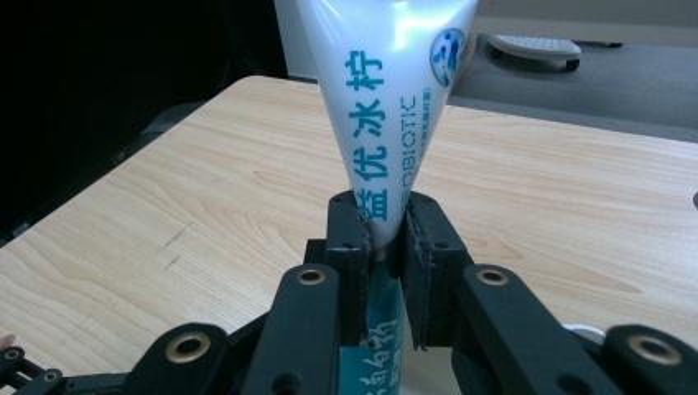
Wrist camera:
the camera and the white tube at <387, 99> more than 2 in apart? yes
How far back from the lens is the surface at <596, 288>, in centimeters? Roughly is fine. approximately 23 cm
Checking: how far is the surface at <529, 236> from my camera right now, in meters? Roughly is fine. approximately 0.27 m
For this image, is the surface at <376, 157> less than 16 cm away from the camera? yes
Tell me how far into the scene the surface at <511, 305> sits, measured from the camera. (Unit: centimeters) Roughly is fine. approximately 6 cm
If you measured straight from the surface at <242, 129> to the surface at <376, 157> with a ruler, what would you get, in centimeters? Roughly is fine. approximately 38 cm
